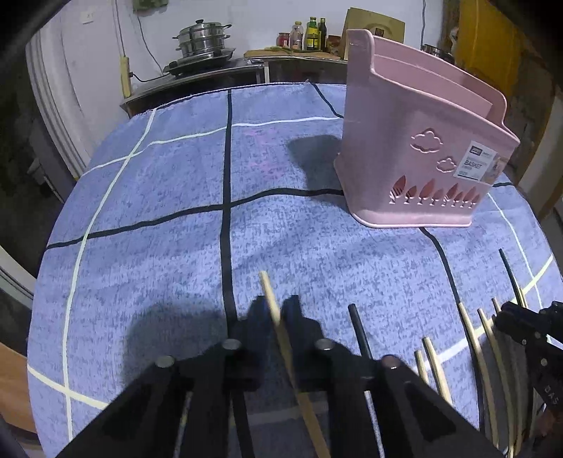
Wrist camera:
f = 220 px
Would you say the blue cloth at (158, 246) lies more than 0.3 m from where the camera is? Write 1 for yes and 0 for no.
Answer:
0
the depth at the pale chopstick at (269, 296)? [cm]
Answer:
The pale chopstick at (269, 296) has a depth from the camera of 12.6 cm.
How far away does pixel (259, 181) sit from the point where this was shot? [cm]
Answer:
Relative to the camera, pixel (259, 181) sits at a depth of 18.5 cm.
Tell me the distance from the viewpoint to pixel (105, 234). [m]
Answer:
The camera sees pixel (105, 234) at a depth of 0.161 m.
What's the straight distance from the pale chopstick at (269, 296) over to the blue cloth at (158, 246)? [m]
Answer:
From the pale chopstick at (269, 296) to the blue cloth at (158, 246) it is 0.095 m.
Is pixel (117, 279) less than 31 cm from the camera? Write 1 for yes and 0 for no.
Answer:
1
